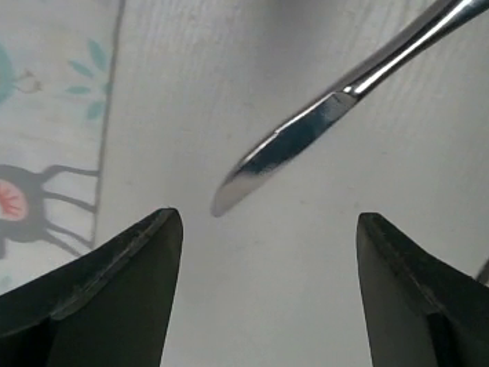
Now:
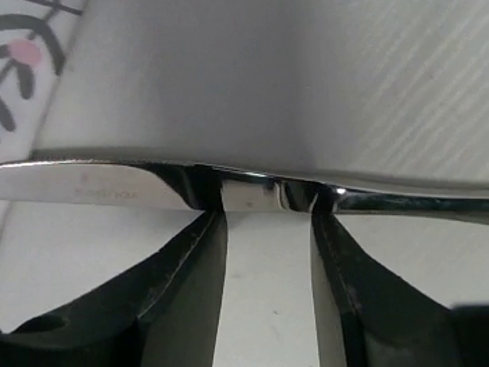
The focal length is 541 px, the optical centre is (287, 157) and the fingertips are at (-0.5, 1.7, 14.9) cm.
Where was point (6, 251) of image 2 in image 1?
[121, 54]
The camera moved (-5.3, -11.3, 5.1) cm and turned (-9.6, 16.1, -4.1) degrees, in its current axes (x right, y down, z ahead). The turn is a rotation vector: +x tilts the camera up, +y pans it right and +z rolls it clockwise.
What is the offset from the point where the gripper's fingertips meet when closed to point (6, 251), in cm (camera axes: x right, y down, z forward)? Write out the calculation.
Same point in image 1: (121, 54)
Lens distortion: small
Without the rotation = (121, 54) rotated by (9.6, -16.1, 4.1) degrees = (-68, -88)
Parallax in y = -88 - 251 = -339 px
Pixels from centre = -88 - 157 = -245 px
Depth = (focal length * move down - pixels from centre * move ahead) / parallax = (541 * (-11.3) - (-245) * 5.1) / (-339) = (-6113.3 - (-1249.5)) / (-339) = -4863.8 / (-339) = 14.3 cm
Right of the camera = (x - centre x) * depth / focal length = (6 - 287) * 14.3 / 541 = -7.4 cm
Down from the camera = (y - centre y) * depth / focal length = (251 - 157) * 14.3 / 541 = 2.5 cm
From the fingertips = (right, down, depth) - fingertips = (-7.4, 2.5, 14.3) - (-0.5, 1.7, 14.9) = (-6.9, 0.8, -0.6) cm
Between the fingers? no
